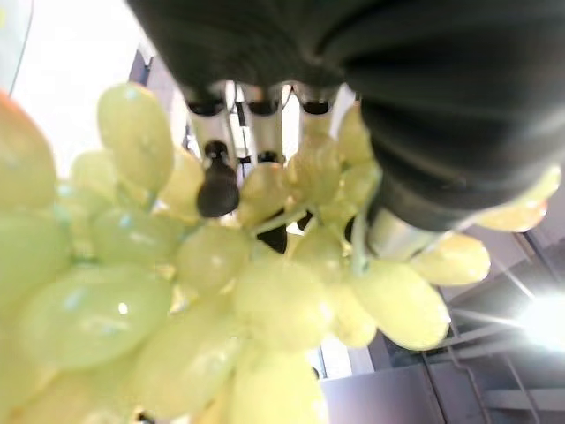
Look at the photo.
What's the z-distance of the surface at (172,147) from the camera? 106 mm.
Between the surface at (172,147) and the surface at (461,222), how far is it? 99 mm.
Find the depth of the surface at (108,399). 82 mm.
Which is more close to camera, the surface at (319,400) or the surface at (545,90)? The surface at (545,90).
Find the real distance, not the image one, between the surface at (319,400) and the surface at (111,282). 72 mm.
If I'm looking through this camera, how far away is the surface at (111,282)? 80 mm.
